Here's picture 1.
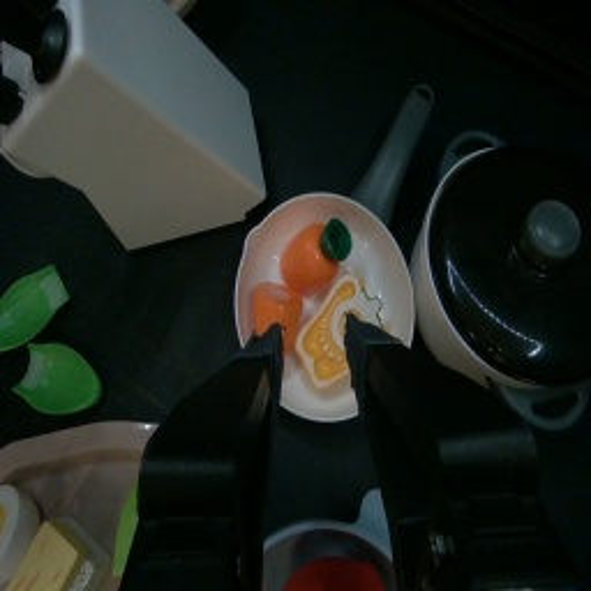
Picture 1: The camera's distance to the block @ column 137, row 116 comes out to 18.2 cm.
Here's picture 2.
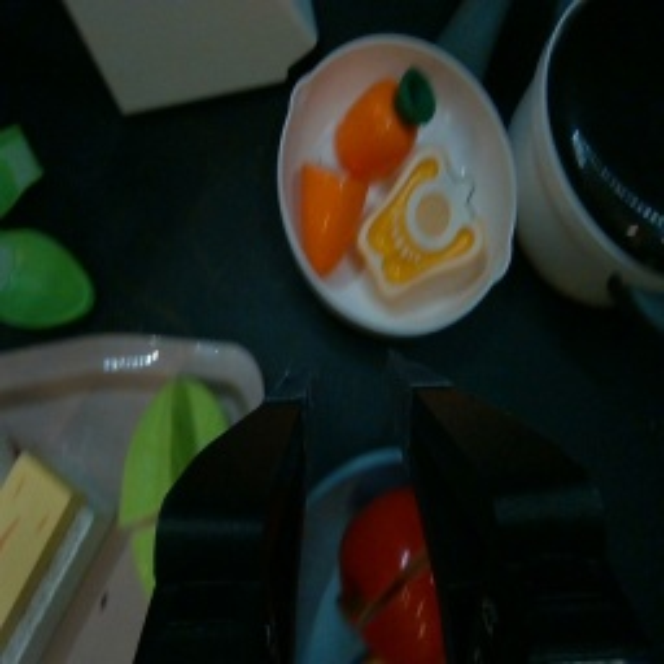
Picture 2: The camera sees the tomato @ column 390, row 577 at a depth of 16.3 cm.
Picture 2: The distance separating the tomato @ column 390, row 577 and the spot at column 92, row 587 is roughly 14.6 cm.
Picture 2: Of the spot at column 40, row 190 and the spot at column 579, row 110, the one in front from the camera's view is the spot at column 579, row 110.
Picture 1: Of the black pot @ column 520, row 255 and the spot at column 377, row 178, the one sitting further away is the spot at column 377, row 178.
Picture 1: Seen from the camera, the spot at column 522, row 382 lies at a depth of 20.1 cm.
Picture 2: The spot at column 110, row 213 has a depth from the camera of 22.6 cm.
